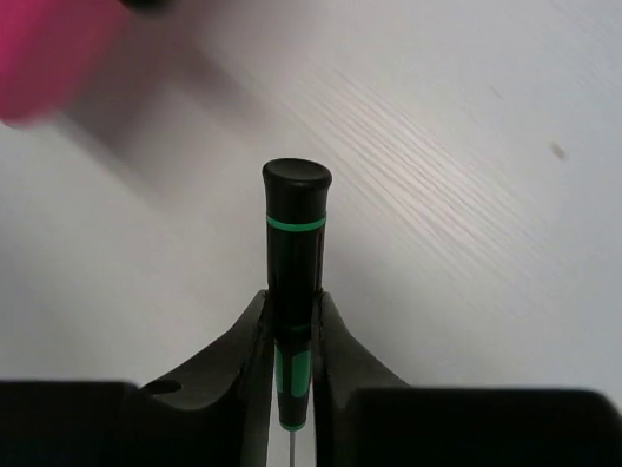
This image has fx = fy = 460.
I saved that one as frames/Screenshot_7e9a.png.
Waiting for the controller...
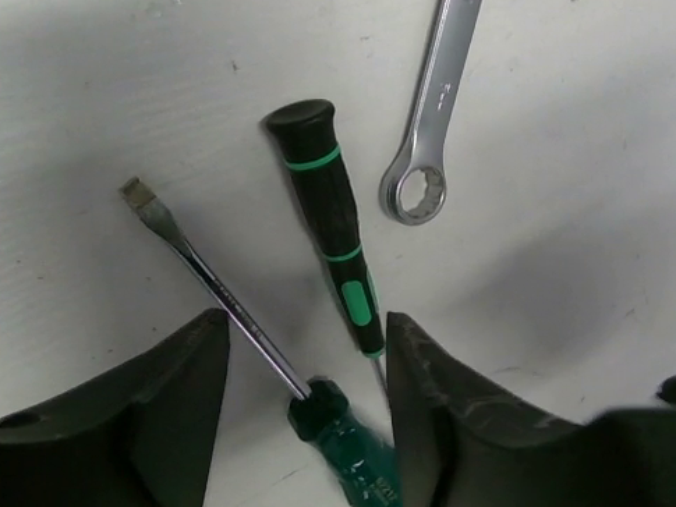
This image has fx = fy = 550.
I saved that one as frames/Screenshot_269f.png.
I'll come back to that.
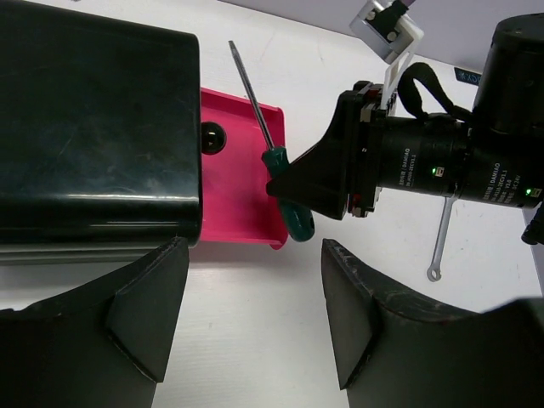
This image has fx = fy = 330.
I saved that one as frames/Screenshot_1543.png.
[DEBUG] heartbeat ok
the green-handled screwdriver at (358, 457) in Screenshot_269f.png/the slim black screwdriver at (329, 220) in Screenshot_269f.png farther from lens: The green-handled screwdriver
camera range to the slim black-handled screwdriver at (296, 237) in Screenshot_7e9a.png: 12 centimeters
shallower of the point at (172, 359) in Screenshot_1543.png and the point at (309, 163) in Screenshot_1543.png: The point at (309, 163) in Screenshot_1543.png
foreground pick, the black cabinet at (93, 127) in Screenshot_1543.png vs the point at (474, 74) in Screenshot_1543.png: The black cabinet at (93, 127) in Screenshot_1543.png
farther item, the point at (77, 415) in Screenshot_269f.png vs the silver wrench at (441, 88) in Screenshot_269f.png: The silver wrench at (441, 88) in Screenshot_269f.png
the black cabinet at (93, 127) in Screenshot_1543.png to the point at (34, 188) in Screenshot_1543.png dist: 6 centimeters
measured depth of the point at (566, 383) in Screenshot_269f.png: 29 centimeters
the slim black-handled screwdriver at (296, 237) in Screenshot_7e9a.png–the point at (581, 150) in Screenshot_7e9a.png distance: 24 centimeters
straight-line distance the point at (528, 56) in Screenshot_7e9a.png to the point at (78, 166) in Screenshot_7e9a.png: 33 centimeters
